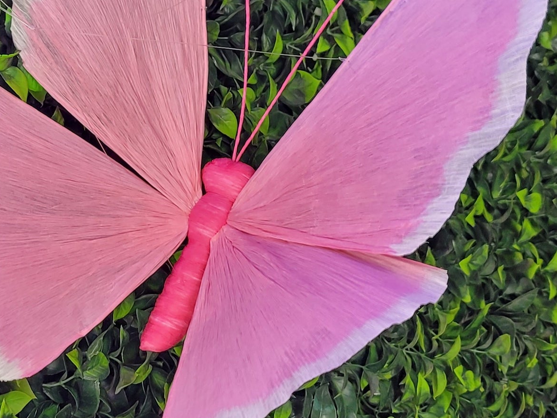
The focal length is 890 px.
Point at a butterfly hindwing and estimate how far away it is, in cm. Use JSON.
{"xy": [38, 226], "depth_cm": 43.4}
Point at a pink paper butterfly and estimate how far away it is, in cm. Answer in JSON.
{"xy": [152, 118], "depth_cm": 45.3}
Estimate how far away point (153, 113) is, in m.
0.453
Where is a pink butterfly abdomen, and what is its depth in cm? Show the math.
Position in the image: (195, 254)
Edges: (154, 351), (232, 160)
Apparent size = √((232 - 154)² + (351 - 160)²) = 206 px
Real size ≈ 10.4 cm
Depth = focal length × real size / apparent size = 890 × 10.4 / 206 = 44.9 cm
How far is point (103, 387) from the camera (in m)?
0.467
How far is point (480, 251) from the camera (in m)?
0.598
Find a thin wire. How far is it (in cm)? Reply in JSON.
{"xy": [248, 24], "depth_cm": 49.8}
